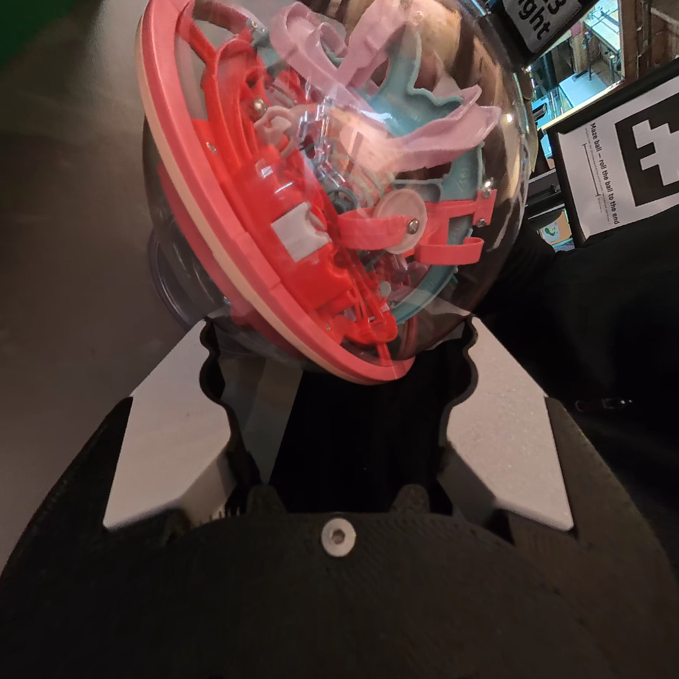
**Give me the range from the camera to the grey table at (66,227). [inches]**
5.2

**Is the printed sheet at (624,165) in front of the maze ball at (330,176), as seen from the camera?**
No.

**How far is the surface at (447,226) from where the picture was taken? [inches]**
3.6

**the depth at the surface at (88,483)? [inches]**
2.4

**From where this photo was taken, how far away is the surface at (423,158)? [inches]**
3.4

